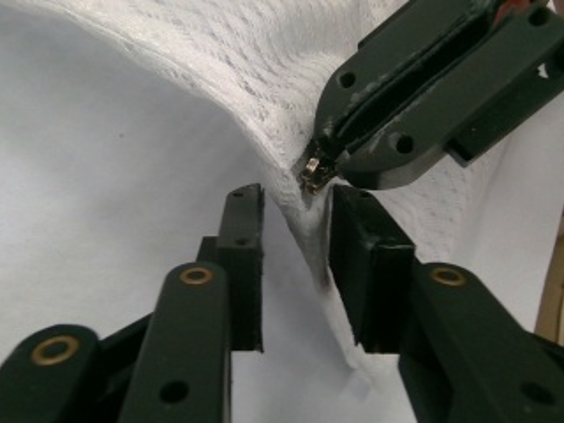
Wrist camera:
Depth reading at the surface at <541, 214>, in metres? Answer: about 0.204 m
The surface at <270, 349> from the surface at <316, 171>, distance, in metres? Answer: about 0.066 m
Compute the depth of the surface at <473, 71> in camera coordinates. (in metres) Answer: about 0.062 m
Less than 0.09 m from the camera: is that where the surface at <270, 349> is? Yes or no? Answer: no
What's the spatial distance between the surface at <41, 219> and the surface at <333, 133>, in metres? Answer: about 0.083 m
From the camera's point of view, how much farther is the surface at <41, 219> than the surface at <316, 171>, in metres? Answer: about 0.021 m
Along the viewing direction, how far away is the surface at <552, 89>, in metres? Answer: about 0.068 m
